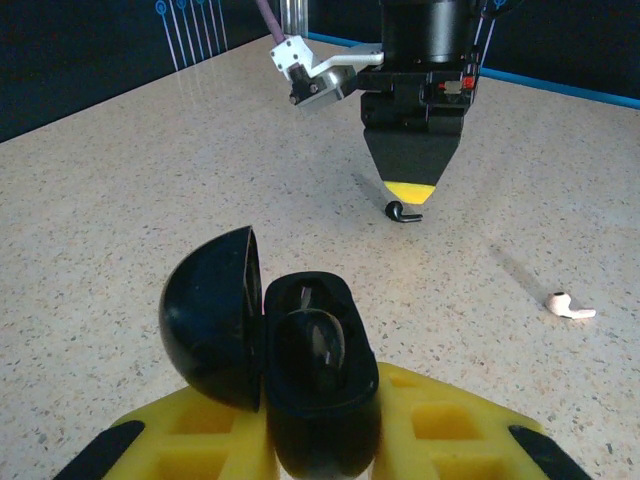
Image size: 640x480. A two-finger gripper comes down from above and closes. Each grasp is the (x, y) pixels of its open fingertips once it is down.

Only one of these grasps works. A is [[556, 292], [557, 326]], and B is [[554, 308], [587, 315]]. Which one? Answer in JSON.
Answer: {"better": "A", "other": "too_narrow"}

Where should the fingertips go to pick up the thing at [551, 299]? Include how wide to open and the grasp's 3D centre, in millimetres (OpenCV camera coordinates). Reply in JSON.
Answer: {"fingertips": [[516, 281], [618, 346]], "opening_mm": 71, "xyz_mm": [166, 49, 263]}

